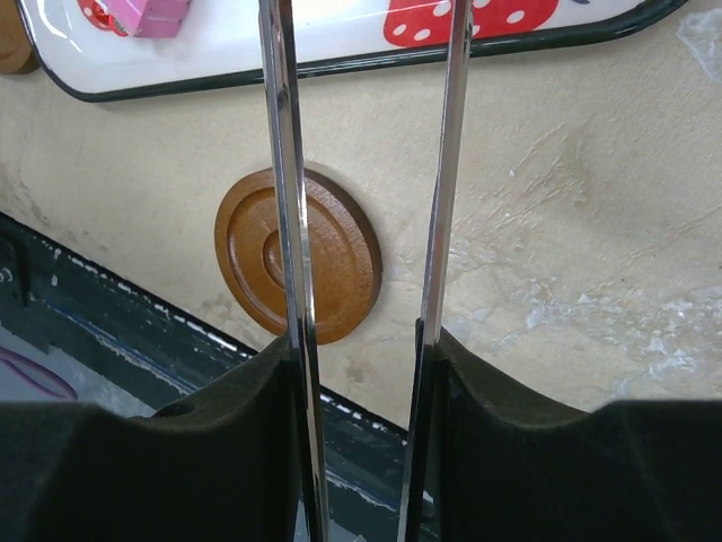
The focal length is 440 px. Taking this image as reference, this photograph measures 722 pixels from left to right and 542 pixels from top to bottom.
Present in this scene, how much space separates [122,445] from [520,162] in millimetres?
197

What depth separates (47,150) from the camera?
32.6cm

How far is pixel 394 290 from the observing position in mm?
253

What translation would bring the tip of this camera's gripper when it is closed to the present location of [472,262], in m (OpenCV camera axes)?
(0.054, -0.023, 0.078)

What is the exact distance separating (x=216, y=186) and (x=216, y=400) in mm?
222

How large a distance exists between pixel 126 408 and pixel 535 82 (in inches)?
16.55

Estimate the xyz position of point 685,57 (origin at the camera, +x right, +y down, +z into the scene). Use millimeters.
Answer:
(118, -82, 163)

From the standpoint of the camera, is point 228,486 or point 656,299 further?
point 656,299

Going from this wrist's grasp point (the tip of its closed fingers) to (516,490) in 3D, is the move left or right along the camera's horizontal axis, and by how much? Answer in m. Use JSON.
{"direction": "right", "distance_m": 0.020}

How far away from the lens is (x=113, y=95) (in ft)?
0.835

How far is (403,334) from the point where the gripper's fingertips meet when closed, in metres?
0.116

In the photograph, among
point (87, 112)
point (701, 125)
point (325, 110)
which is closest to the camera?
point (701, 125)

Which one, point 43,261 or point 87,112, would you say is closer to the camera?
point 87,112

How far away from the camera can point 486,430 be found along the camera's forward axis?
0.059 meters

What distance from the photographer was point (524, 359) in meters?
0.237

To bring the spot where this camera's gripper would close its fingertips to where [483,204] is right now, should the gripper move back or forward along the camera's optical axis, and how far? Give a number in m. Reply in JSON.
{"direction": "forward", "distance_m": 0.064}

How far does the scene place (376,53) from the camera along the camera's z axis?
0.628ft

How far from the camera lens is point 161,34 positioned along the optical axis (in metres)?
0.231

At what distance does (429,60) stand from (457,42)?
13 mm

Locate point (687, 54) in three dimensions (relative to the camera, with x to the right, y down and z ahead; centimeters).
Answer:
(11.9, -8.3, 16.3)

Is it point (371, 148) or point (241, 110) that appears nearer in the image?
point (371, 148)

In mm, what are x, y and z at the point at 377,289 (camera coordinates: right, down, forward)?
(5, 7, 251)

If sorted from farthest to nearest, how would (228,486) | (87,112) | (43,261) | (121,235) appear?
(43,261) → (121,235) → (87,112) → (228,486)

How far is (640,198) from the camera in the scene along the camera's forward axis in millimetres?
186

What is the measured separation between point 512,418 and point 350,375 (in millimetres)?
234

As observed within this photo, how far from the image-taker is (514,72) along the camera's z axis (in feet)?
0.614

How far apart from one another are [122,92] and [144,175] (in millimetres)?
60
